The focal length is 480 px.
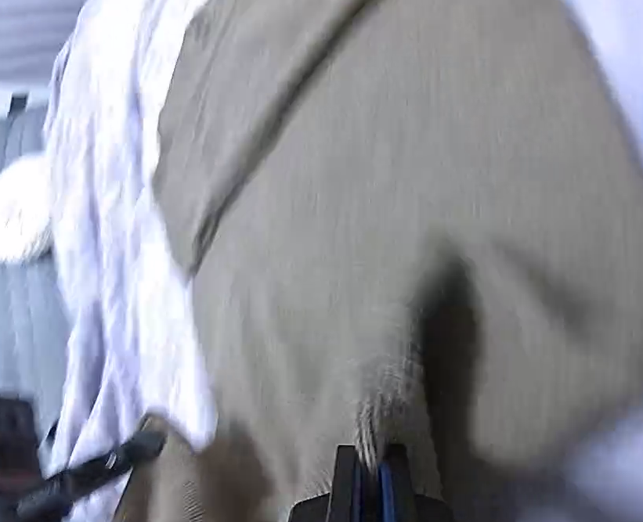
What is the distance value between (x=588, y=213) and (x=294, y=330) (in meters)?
0.147

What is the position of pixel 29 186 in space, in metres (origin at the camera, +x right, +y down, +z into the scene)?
(-0.981, -0.286, 1.396)

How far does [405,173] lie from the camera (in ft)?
0.486

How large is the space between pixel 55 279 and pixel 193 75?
1302 mm

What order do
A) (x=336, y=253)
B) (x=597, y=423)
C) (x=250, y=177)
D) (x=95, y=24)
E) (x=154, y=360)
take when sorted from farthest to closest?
(x=95, y=24), (x=154, y=360), (x=250, y=177), (x=336, y=253), (x=597, y=423)

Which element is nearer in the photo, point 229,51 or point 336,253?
point 336,253

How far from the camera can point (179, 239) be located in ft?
1.360

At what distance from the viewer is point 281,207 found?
0.242 meters

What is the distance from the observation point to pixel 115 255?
82.3 cm

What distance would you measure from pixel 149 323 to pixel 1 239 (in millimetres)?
1091

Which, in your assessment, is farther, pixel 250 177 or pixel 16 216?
pixel 16 216

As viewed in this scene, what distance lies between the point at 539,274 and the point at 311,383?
0.125 metres

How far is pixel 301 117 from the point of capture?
0.726ft

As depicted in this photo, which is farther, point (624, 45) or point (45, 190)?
point (45, 190)

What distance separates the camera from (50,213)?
1333 mm

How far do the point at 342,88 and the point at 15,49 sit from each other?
2335mm

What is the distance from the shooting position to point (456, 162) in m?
0.127

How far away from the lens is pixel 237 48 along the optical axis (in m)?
0.288

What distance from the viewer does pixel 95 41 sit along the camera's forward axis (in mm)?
1124

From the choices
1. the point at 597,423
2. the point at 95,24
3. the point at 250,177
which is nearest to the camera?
the point at 597,423

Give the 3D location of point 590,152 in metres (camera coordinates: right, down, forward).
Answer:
(0.068, -0.031, 0.109)

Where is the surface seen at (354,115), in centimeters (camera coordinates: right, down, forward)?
(1.1, -5.5, 17.4)

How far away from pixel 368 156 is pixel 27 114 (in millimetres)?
2022
